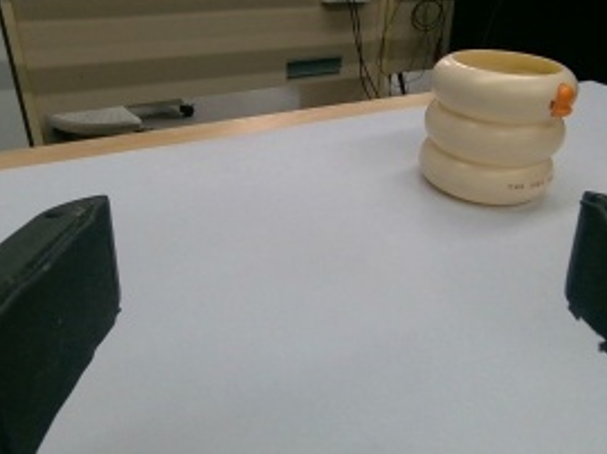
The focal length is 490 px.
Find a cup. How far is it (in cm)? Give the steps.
Position in the image: (495, 124)
Endpoints: (425, 113), (562, 140)
Apparent size = √((562 − 425)² + (140 − 113)²) = 140 px
Physical size ≈ 9.7 cm
Distance = focal length × physical size ÷ apparent size = 490 × 9.7 ÷ 140 = 34.0 cm
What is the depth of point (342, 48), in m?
1.697
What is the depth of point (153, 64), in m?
1.454
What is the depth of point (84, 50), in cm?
135.2
